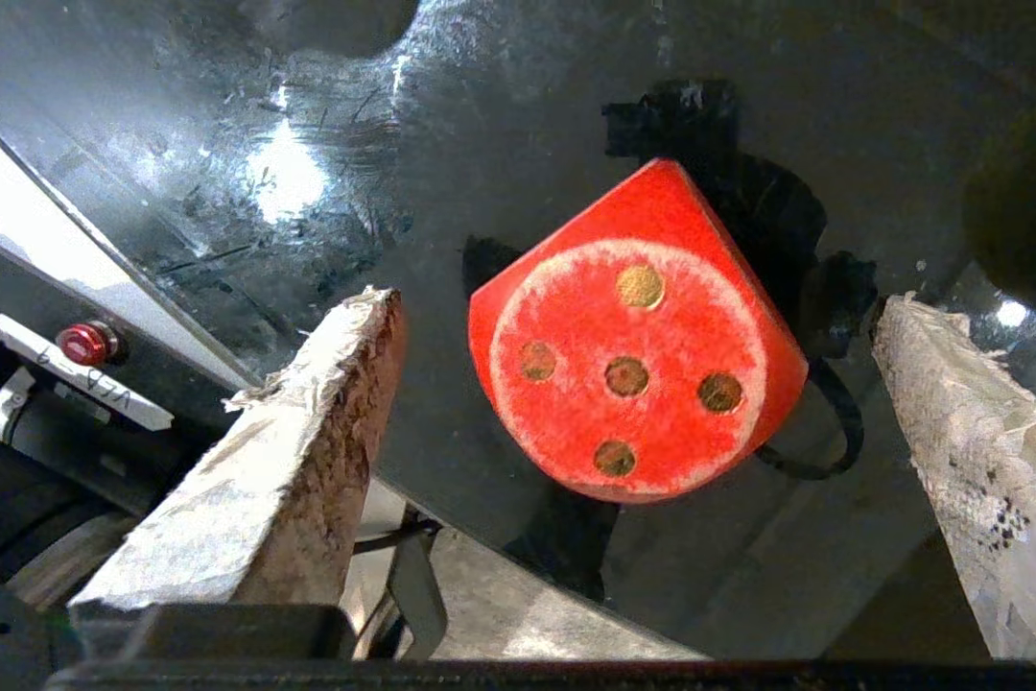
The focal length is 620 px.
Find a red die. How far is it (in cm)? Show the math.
Location: (643, 363)
Endpoints: (550, 236), (720, 472)
Span in the image = sqrt((720 - 550)**2 + (472 - 236)**2) = 291 px
Actual span ~ 4.7 cm
Depth = focal length * actual span / span in the image = 620 * 4.7 / 291 = 10.0 cm
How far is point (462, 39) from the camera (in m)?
0.134
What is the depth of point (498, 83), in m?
0.136
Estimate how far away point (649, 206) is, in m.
0.095
